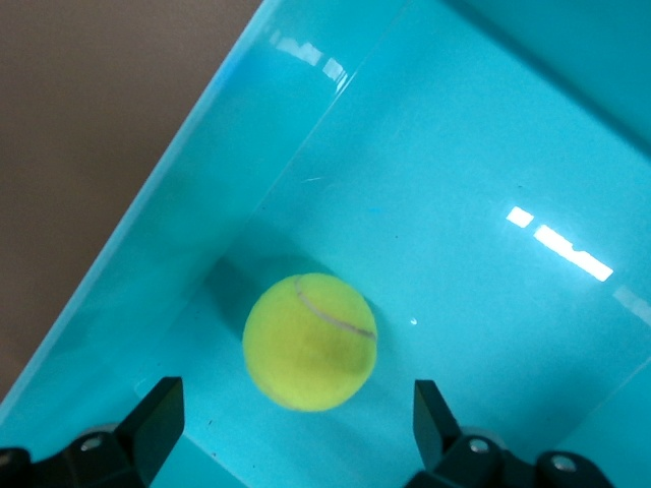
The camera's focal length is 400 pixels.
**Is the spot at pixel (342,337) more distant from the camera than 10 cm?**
yes

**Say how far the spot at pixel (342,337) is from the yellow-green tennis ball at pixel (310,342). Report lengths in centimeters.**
1.6 cm

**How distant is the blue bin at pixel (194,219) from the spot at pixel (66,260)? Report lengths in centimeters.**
12.7 cm

